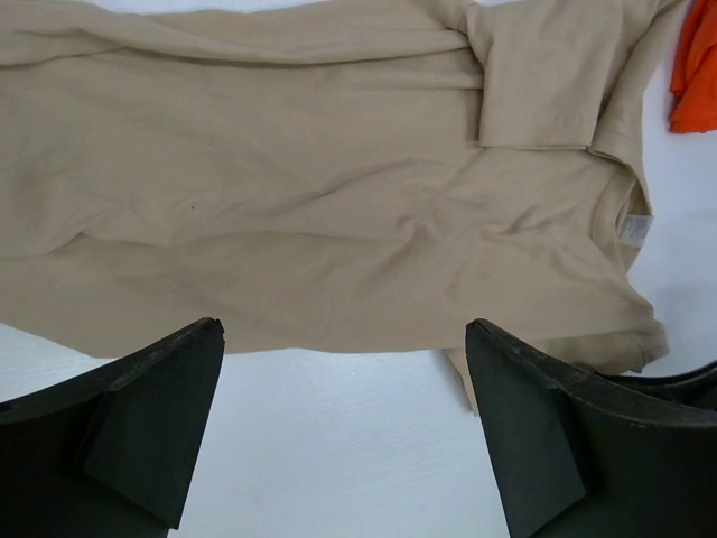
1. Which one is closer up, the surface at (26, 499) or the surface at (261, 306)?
The surface at (26, 499)
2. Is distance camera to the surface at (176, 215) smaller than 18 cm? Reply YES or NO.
NO
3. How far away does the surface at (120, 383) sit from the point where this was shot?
8.7 cm
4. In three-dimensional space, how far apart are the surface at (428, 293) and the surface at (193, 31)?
23.9 cm
